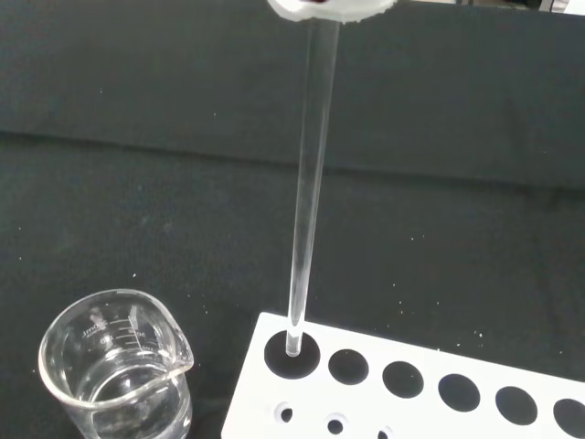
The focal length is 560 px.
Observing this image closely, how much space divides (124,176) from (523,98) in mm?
425

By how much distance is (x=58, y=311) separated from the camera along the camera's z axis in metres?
0.411

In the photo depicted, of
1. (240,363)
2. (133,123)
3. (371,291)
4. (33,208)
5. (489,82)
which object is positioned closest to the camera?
(240,363)

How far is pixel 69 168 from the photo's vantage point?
50.8 centimetres

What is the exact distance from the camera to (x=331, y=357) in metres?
0.300

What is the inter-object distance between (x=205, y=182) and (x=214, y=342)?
0.535ft

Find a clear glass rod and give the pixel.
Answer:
(309, 192)

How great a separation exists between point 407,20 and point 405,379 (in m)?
0.542

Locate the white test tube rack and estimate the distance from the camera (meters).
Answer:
[430,402], 0.284 meters

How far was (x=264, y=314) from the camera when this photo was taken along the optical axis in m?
0.315

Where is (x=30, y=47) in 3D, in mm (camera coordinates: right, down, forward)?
(-297, -195, 632)

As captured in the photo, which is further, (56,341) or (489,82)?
(489,82)

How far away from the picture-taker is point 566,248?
1.550 ft

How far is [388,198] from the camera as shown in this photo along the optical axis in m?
0.502

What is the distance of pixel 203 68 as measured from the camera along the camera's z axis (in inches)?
24.48

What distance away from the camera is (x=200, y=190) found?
49.7 cm

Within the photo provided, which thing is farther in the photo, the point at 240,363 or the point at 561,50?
the point at 561,50

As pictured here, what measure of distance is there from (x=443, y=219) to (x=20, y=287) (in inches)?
13.60

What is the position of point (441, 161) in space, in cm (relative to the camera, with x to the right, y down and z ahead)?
(14.0, -5.7, 53.8)
